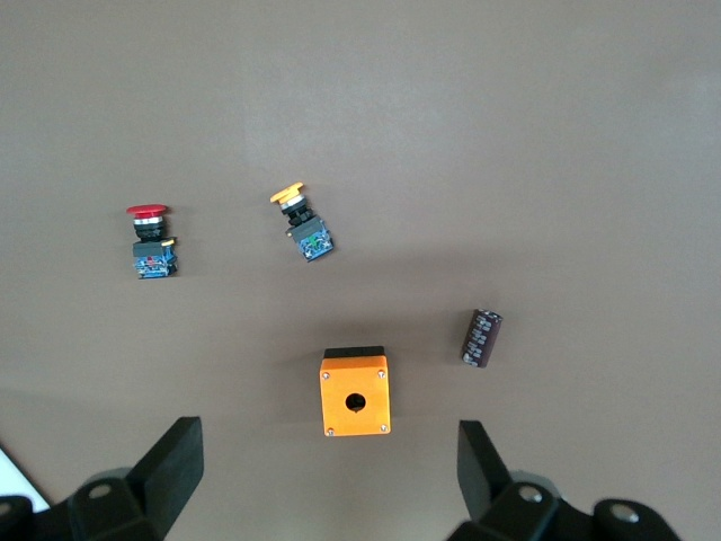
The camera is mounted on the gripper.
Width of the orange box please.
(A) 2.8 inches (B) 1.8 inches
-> A
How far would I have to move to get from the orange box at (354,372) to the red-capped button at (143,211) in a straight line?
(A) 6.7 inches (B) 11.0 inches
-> B
